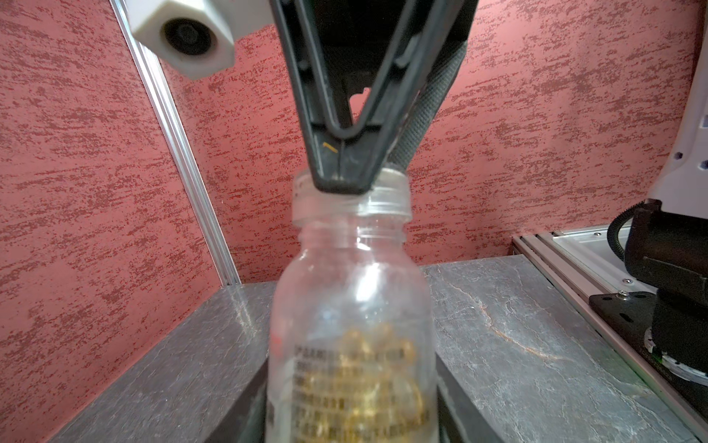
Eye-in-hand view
Q: The point at (x=326, y=180) — depth (metres)?
A: Close to 0.065 metres.
Q: The point at (x=612, y=195) to the point at (x=526, y=226), how far (metres)?
A: It's about 0.156 metres.
Q: does the point at (x=526, y=226) sit further than 0.2 metres away from the lens
A: yep
Q: Next, the distance between the point at (x=546, y=148) and the point at (x=621, y=136). Measure in metres.
A: It comes to 0.120 metres.
Q: How far away does the point at (x=612, y=195) sit from the point where this was shot (metres)?
A: Roughly 0.486 metres from the viewpoint.
Q: Does the camera see the point at (x=621, y=136) from a shorter distance than the point at (x=216, y=400)?
A: nope
Q: Can you tell how far the point at (x=456, y=328) is from the camera (metres)?
A: It's about 0.352 metres away.
